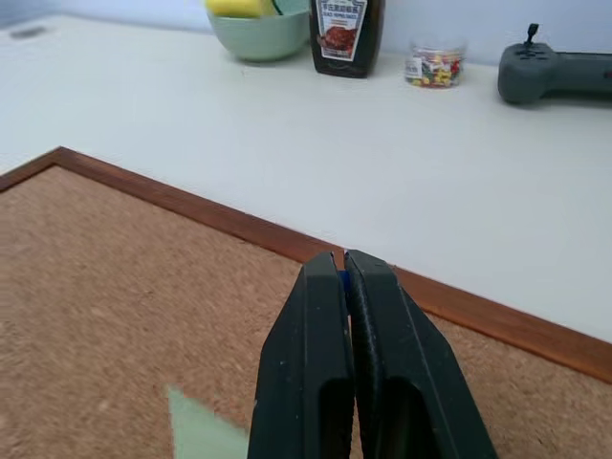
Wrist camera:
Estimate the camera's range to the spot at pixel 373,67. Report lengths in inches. 16.3in.
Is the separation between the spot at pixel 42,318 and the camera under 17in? yep
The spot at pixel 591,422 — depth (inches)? Depth: 5.1in.
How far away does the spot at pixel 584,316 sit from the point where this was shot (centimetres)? Estimated at 17.0cm.
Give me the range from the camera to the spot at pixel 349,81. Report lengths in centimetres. Roughly 40.6cm.
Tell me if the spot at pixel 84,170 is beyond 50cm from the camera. nope
